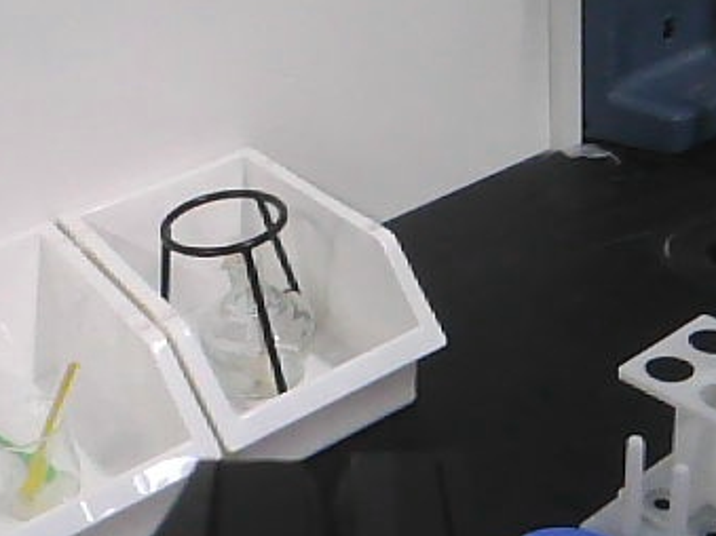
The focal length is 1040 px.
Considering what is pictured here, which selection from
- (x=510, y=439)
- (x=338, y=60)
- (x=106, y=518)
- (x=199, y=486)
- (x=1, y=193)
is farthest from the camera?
(x=338, y=60)

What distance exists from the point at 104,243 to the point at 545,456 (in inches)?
12.34

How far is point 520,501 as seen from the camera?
59.2 centimetres

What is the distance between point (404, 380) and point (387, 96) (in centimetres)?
28.3

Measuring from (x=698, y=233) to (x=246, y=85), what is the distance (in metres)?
0.367

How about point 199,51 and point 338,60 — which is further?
point 338,60

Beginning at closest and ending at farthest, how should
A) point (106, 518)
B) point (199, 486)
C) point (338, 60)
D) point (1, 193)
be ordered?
point (199, 486), point (106, 518), point (1, 193), point (338, 60)

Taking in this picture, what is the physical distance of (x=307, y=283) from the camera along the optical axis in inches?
28.92

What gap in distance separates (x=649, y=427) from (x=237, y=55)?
383 mm

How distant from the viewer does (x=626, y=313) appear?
0.738 metres

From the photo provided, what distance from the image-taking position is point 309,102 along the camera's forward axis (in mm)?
804

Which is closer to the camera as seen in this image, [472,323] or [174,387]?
[174,387]

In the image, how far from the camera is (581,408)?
2.156 ft

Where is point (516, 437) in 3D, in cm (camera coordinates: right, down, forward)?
(9.7, 10.5, 64.0)

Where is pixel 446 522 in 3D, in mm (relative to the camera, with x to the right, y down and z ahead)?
(9, 26, 108)

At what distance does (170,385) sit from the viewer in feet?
1.851

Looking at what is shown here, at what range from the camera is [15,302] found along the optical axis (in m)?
0.705

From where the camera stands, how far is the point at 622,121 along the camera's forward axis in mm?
929

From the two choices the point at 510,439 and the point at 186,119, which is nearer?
the point at 510,439

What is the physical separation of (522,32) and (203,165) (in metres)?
0.319

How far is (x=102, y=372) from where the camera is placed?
0.637 metres

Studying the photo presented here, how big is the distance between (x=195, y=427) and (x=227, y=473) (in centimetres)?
45.4

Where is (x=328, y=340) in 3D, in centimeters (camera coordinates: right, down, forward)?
(-2.1, 5.2, 72.9)
